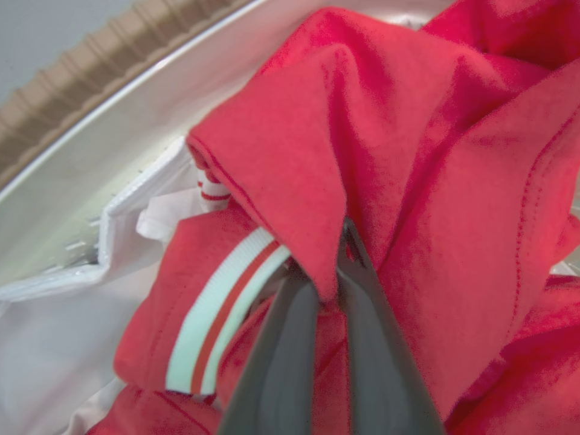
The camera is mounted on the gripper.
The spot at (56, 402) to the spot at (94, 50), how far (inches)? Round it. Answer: 6
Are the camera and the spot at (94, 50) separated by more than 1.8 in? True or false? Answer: True.
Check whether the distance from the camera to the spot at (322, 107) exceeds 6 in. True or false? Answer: False.
